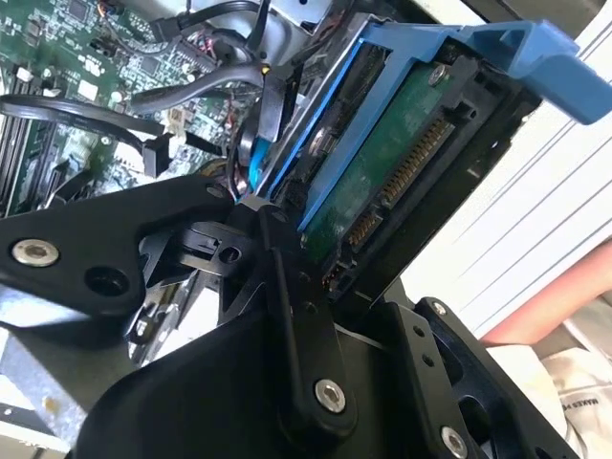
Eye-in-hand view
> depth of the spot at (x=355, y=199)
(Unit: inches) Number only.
4.3
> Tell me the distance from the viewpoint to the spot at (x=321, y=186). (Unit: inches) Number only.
5.1
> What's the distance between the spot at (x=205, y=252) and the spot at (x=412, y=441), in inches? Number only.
2.6
